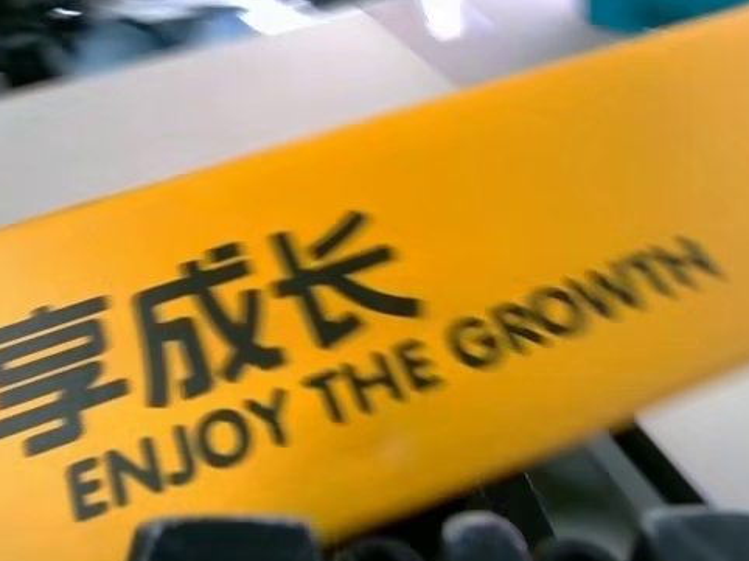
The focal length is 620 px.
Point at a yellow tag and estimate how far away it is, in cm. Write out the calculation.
Location: (333, 330)
Opposite edges: (259, 156), (369, 524)
Size in pixels = sqrt((369 - 259)^2 + (524 - 156)^2) = 384 px
Real size ≈ 5.6 cm
Distance from the camera = focal length * real size / size in pixels = 620 * 5.6 / 384 = 9.0 cm
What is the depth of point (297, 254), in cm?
9.1
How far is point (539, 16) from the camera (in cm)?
50.8
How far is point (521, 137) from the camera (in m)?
0.102
